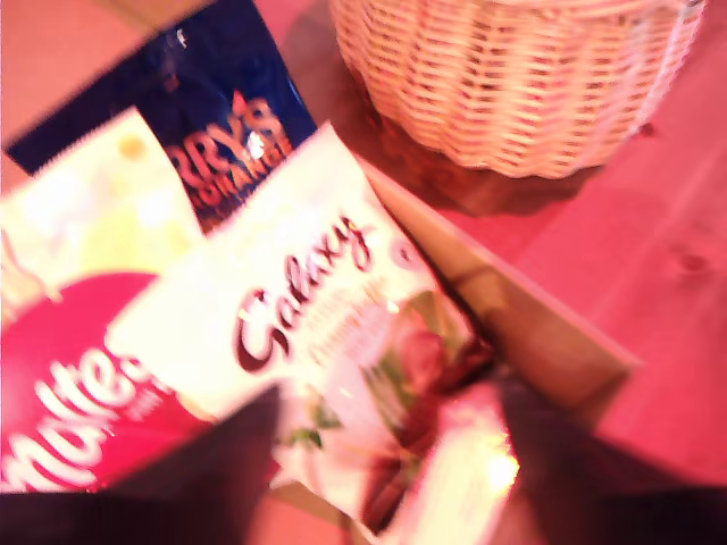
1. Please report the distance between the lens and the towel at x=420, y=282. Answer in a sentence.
I can't find the towel in this picture.
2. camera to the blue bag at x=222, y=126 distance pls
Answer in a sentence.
The blue bag at x=222, y=126 sits 20.1 centimetres from the camera.
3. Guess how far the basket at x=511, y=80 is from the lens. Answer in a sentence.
From where the picture was taken, the basket at x=511, y=80 is about 23.1 centimetres away.
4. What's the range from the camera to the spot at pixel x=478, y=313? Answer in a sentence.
The scene depth at the spot at pixel x=478, y=313 is 23.0 centimetres.
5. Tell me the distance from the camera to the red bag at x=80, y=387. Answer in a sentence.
The camera sees the red bag at x=80, y=387 at a depth of 16.8 centimetres.
